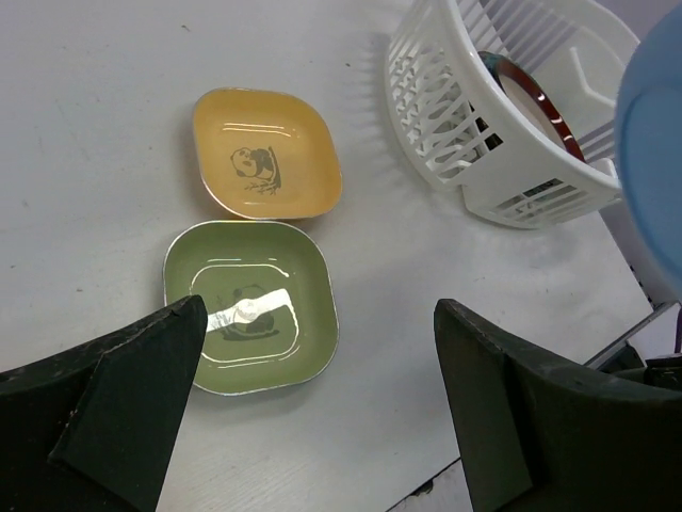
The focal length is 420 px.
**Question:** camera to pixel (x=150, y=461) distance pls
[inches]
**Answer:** Its depth is about 4.2 in.

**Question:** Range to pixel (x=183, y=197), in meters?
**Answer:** About 0.386 m from the camera.

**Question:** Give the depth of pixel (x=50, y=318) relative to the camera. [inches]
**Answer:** 12.1 in.

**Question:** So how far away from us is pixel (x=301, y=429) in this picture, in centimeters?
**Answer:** Roughly 36.0 cm.

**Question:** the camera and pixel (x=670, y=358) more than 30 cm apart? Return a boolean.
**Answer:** true

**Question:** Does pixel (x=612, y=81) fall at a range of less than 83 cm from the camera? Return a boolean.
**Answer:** true

